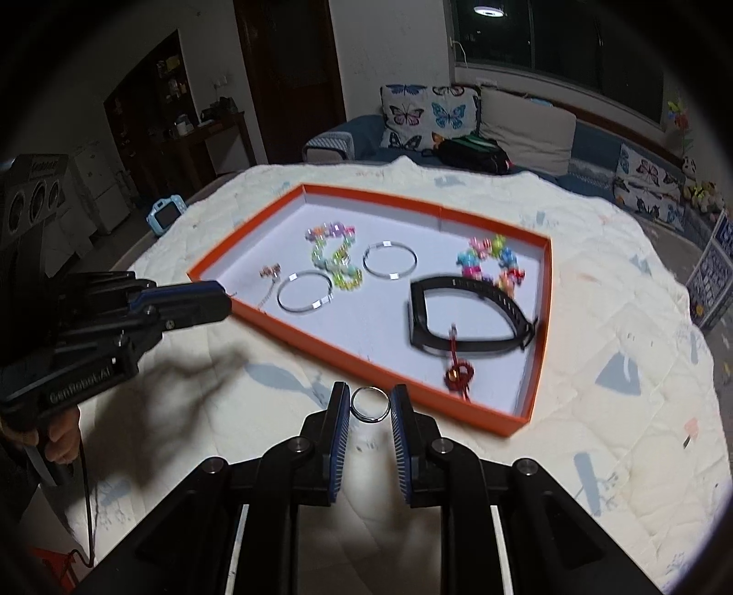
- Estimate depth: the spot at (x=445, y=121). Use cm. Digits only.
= 133
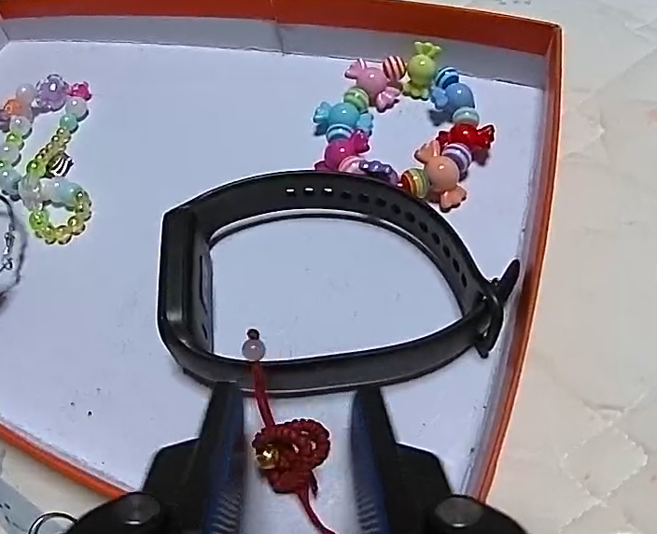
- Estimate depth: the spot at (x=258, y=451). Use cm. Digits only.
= 13
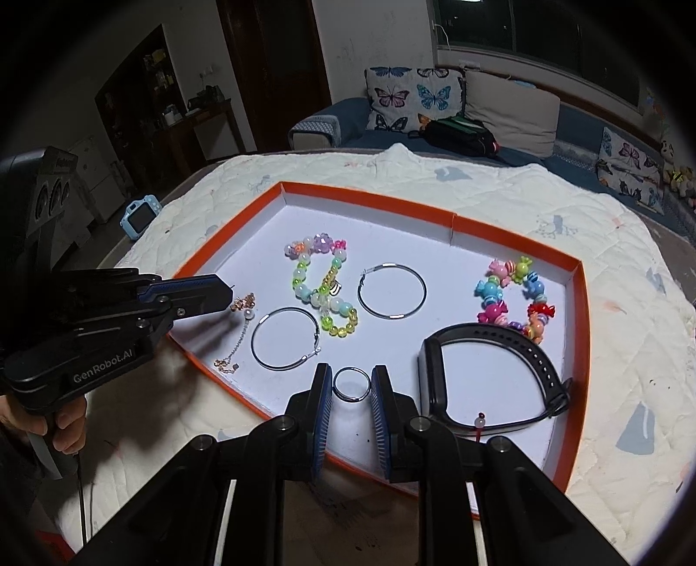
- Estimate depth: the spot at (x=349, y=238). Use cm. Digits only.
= 23
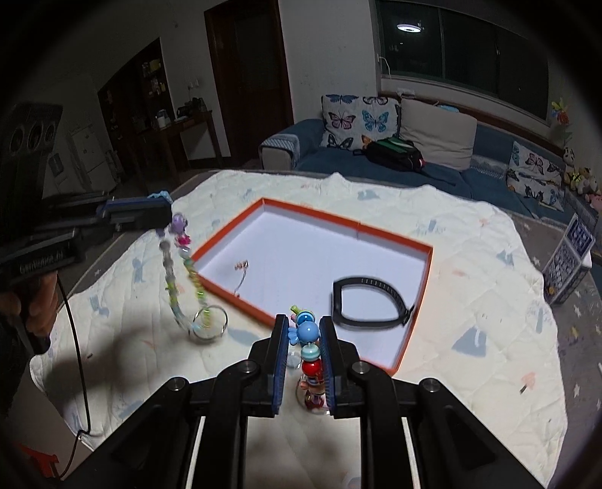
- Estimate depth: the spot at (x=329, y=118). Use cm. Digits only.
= 166
